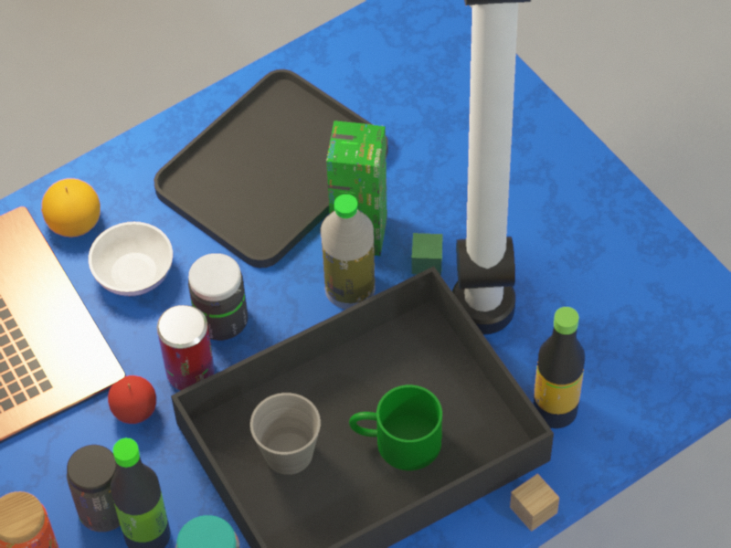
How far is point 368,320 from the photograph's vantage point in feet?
8.69

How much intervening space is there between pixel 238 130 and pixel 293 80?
12.0 centimetres

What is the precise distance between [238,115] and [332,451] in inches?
22.97

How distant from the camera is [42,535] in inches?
93.36

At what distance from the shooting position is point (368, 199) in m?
2.63

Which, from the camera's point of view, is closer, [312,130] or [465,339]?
[465,339]

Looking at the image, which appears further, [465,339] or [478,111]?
[465,339]

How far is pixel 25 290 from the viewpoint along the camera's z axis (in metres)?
2.71

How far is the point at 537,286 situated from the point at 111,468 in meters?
0.66

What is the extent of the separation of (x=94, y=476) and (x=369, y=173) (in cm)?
54.0

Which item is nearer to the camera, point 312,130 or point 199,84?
point 312,130

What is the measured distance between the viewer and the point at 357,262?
2.60m

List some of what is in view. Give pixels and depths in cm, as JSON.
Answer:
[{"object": "tray", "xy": [259, 169], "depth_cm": 283.0}]

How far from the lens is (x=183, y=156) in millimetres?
2834

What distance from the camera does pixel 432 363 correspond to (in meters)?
2.64

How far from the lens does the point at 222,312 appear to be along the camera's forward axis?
8.559ft

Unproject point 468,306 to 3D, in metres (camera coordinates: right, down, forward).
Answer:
(0.140, 0.044, 2.654)

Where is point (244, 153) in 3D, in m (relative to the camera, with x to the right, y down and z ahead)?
(-0.177, -0.176, 2.846)
